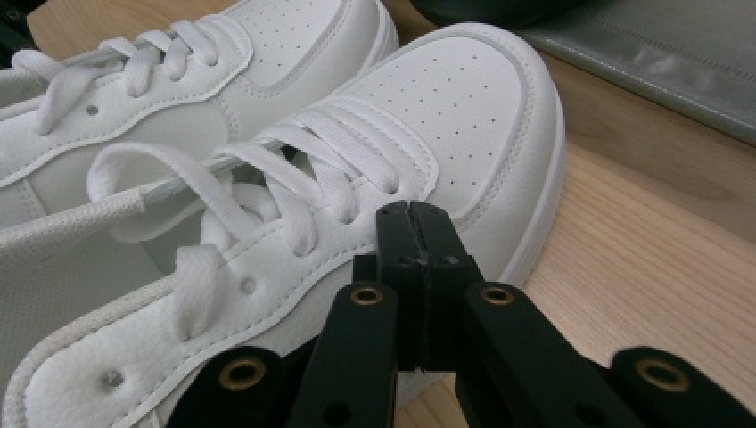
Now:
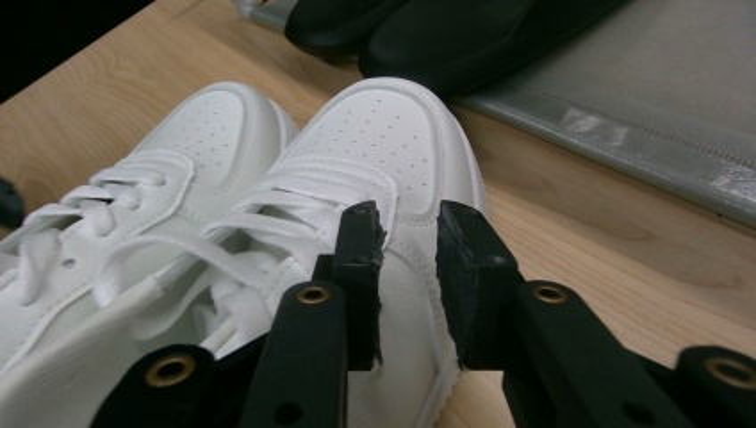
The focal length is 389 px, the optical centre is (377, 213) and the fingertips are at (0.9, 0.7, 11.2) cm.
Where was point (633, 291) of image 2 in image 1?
[704, 254]
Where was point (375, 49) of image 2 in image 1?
out of view
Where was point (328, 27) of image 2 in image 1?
out of view
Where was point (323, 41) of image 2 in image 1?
out of view
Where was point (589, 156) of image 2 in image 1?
[664, 102]
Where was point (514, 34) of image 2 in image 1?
out of view
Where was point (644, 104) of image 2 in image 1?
[739, 43]
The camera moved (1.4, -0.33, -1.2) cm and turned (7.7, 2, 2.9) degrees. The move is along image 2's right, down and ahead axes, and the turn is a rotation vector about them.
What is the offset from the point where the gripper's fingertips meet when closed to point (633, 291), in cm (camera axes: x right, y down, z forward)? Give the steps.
Same point in image 1: (704, 254)
Lens distortion: small
With the camera's turn undone = (704, 254) rotated by (-7.7, -2, -2.9) degrees = (691, 290)
Shift in x = 691 - 633 = 58 px
Pixels from centre = 691 - 377 = 314 px
Depth = (focal length * move right - pixels from centre * move ahead) / shift = (389 * 1.4 - 314 * (-1.2)) / 58 = (544.6 - (-376.8)) / 58 = 921.4 / 58 = 15.9 cm
Right of the camera = (x - centre x) * depth / focal length = (633 - 377) * 15.9 / 389 = 10.5 cm
Down from the camera = (y - centre y) * depth / focal length = (291 - 213) * 15.9 / 389 = 3.2 cm
Offset = (right, down, depth) - fingertips = (10.5, 3.2, 15.9) - (0.9, 0.7, 11.2) = (9.6, 2.5, 4.7) cm
Between the fingers? no
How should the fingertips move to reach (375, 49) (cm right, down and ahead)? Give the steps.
Same point in image 1: out of view, so can't triangulate
Depth: about 23.2 cm
Right of the camera = (x - centre x) * depth / focal length = (375 - 377) * 23.2 / 389 = -0.1 cm
Down from the camera = (y - centre y) * depth / focal length = (49 - 213) * 23.2 / 389 = -9.8 cm
Offset = (right, down, depth) - fingertips = (-0.1, -9.8, 23.2) - (0.9, 0.7, 11.2) = (-1.0, -10.5, 12.0) cm
Between the fingers? no
